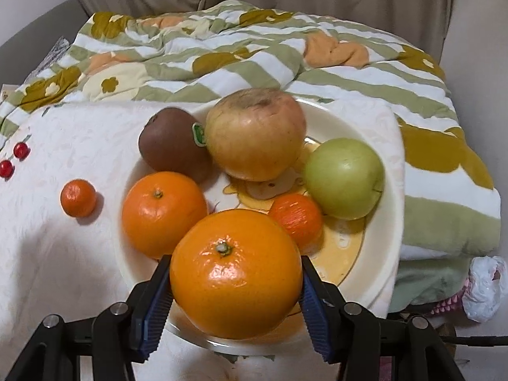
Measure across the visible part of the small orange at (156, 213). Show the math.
Actual size ≈ 5.6 cm
Opposite edges: (130, 242), (190, 178)
Size in the image = √((190 - 130)² + (242 - 178)²) = 88 px
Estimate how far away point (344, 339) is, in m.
0.062
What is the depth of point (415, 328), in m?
0.056
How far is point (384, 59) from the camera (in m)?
0.572
